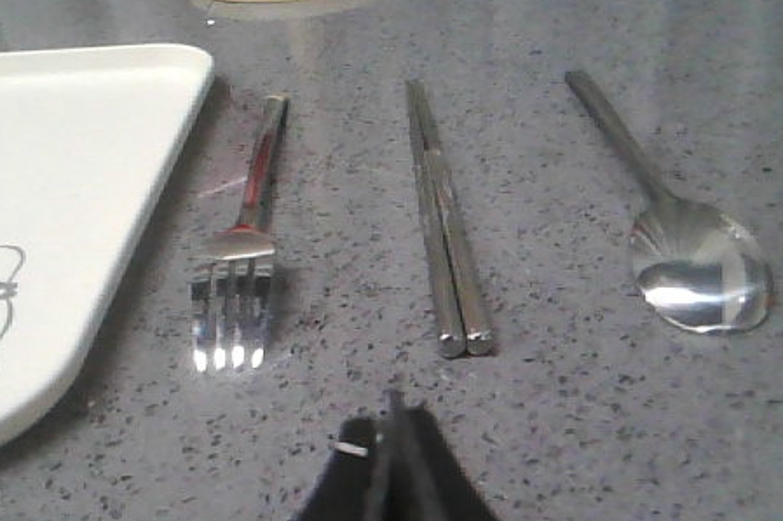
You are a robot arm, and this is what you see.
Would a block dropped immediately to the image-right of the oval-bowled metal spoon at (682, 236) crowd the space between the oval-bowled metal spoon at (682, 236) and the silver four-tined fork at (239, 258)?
no
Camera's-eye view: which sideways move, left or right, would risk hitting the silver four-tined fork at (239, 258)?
left
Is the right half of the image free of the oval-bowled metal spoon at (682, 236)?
no
